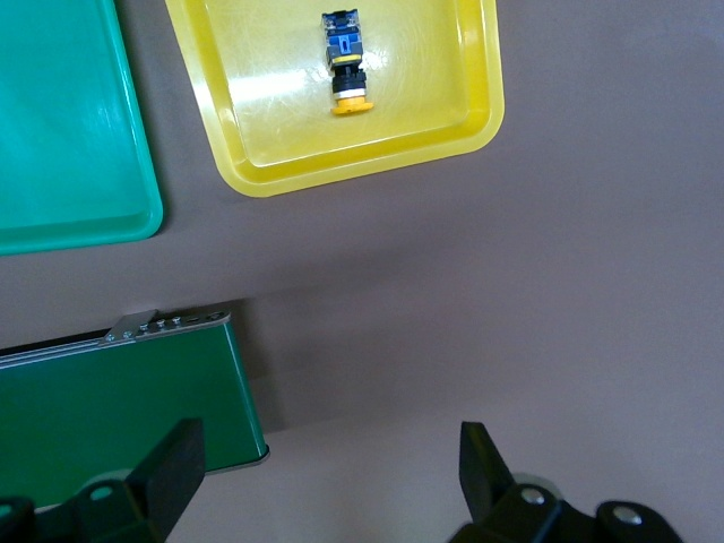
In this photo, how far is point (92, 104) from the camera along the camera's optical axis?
381 millimetres

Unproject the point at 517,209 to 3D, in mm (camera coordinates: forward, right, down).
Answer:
(462, 161, -67)

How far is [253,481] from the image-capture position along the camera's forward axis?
1.731 ft

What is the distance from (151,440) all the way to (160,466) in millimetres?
347

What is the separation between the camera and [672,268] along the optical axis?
0.510 metres

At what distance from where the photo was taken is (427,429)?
1.757 ft

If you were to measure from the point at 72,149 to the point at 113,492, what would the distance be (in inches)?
15.15

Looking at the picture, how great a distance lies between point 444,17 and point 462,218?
0.619 ft

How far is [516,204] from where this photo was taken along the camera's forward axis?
1.510ft

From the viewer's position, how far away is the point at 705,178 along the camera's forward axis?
0.479 m

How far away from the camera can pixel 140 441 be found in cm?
41.3

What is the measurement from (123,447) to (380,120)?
1.296 ft

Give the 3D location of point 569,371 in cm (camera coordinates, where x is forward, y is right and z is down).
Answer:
(53.6, 25.2, 12.1)

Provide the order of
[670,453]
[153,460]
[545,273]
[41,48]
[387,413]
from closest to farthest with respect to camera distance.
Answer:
[153,460] < [41,48] < [545,273] < [387,413] < [670,453]

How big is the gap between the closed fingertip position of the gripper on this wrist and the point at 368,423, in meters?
0.378

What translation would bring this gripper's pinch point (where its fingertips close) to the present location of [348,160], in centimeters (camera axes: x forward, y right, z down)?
(24.6, -0.4, -16.6)

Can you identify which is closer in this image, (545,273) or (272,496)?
(545,273)

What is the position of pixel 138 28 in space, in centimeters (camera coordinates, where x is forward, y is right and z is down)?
(36.8, -19.2, -20.8)

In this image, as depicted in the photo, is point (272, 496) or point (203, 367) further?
point (272, 496)

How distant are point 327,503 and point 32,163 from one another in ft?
1.619

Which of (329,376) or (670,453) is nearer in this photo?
(329,376)

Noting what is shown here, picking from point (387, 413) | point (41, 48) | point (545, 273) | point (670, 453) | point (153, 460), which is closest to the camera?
point (153, 460)

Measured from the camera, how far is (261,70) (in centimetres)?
38.9

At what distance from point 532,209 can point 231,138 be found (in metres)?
0.311

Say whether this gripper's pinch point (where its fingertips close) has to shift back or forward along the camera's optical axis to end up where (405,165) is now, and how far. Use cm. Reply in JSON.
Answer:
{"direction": "forward", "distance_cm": 24.9}

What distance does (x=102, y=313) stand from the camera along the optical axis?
0.440 metres

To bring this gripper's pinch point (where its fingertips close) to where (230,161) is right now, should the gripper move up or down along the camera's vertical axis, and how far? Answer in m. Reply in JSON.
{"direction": "up", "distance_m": 0.159}
